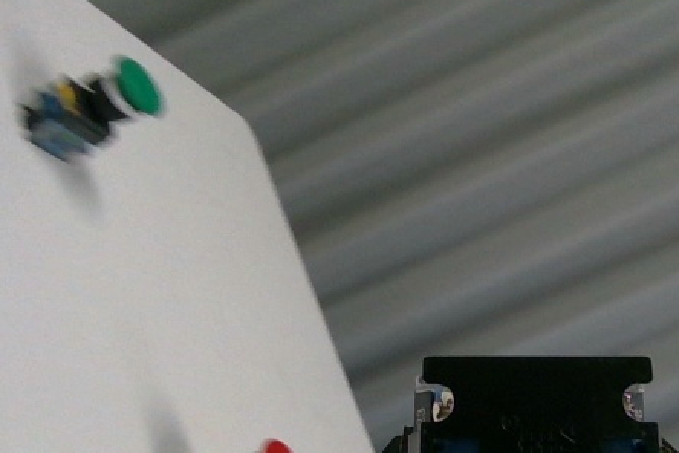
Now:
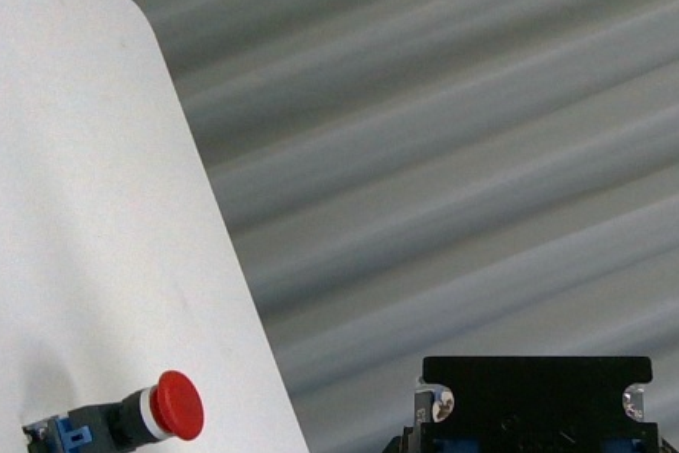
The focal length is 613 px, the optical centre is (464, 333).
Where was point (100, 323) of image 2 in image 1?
[213, 397]
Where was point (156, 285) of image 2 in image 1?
[259, 361]
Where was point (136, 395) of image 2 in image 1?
out of view
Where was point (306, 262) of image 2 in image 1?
[392, 330]
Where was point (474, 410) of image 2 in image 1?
moved
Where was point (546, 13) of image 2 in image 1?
[608, 82]
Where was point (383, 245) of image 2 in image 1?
[462, 311]
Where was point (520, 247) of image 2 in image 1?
[595, 305]
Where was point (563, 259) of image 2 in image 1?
[639, 314]
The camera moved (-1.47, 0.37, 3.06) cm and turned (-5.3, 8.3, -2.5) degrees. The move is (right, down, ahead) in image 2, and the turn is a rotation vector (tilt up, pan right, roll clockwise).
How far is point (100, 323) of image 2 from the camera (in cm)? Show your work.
In image 1: (213, 397)
Lens distortion: small
Without the rotation = (213, 397) rotated by (5.3, -8.3, 2.5) degrees = (102, 329)
Disparity in y = 329 - 323 = 6 px, too small to triangulate
Depth ~ 37.7 cm
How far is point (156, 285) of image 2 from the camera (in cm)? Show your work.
In image 1: (259, 361)
Lens distortion: small
Without the rotation = (259, 361) rotated by (5.3, -8.3, 2.5) degrees = (154, 293)
Disparity in y = 293 - 285 = 8 px, too small to triangulate
Depth ~ 47.1 cm
